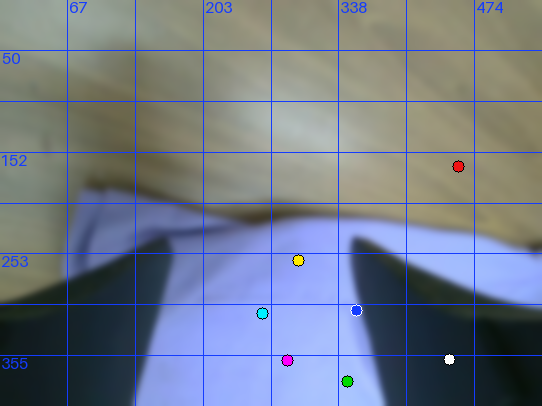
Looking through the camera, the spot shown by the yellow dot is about 24cm away.
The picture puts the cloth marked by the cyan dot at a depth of 24cm.
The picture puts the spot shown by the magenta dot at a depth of 27cm.
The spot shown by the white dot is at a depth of 7cm.
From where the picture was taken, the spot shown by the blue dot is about 29cm away.
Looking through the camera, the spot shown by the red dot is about 28cm away.
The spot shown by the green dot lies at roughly 32cm from the camera.
